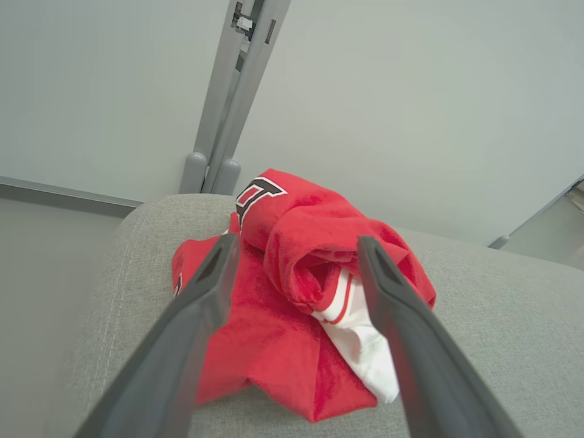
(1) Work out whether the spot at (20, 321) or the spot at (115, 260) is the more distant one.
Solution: the spot at (20, 321)
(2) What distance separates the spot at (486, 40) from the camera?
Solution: approximately 52.9 centimeters
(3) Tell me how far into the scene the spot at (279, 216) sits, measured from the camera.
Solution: approximately 19.6 centimeters
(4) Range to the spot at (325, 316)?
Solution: approximately 18.4 centimeters
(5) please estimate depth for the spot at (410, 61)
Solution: approximately 54.0 centimeters
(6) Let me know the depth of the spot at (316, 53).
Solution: approximately 50.9 centimeters
